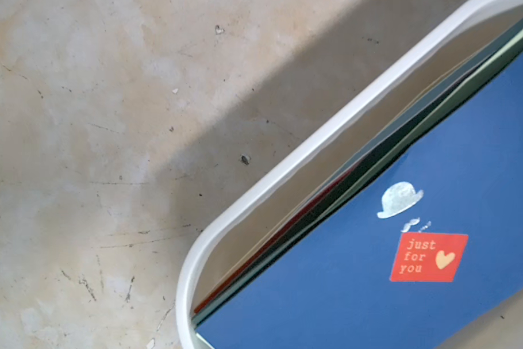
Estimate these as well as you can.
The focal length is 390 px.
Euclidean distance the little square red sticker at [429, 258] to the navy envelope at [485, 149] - 2.3 inches
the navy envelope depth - 7.4 inches
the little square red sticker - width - 1.0 inches
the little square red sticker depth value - 8.0 inches
